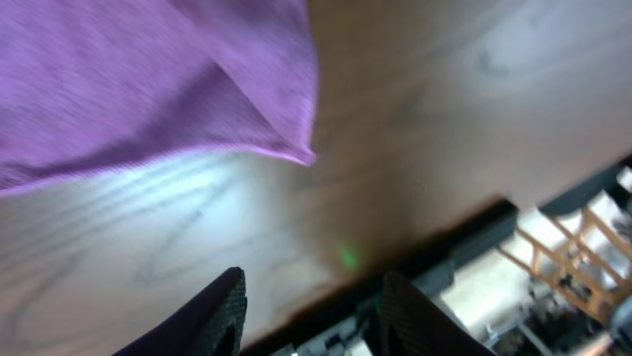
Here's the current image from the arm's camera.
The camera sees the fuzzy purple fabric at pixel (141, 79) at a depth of 167 millimeters.
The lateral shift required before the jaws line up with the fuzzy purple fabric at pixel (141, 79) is 90 millimeters to the left.
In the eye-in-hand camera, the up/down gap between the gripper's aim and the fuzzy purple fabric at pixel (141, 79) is 48 millimeters up.
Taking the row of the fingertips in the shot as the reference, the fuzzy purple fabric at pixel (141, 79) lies above it.
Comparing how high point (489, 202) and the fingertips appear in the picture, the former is higher.
